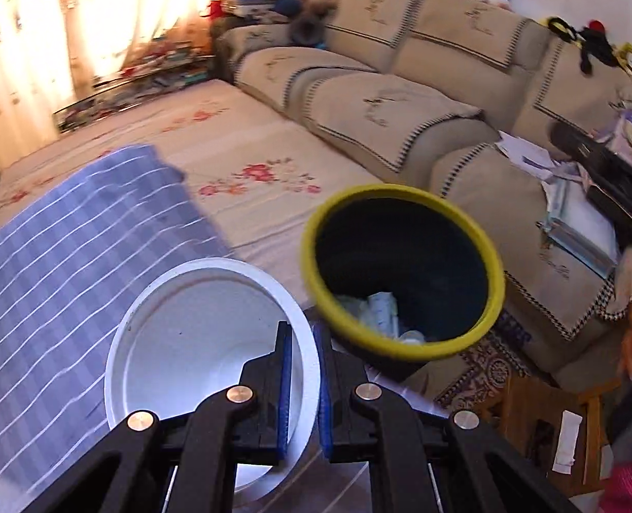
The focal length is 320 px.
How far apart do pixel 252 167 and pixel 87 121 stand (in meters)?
1.55

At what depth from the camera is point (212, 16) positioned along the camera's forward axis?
5.985 ft

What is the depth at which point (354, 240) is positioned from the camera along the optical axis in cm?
41.7

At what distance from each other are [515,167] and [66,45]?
2.83m

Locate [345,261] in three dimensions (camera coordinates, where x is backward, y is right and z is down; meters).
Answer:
(-0.433, 0.040, 0.007)

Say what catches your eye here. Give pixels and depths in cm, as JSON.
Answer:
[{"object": "checked tablecloth", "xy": [43, 287], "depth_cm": 21.4}]

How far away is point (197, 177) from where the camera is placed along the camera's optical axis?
1.20m

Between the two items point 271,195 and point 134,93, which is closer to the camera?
point 271,195

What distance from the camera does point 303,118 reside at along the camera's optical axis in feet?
4.67

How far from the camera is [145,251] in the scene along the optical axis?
0.824 ft

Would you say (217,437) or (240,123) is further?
(240,123)

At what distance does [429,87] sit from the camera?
127.5 centimetres

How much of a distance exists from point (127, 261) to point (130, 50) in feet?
8.44

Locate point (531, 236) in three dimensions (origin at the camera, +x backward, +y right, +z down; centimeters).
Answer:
(-73.2, 60.2, -5.3)

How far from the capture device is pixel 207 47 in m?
2.03

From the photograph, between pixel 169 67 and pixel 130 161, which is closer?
pixel 130 161

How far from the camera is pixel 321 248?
0.37m

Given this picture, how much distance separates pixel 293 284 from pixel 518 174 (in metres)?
0.76
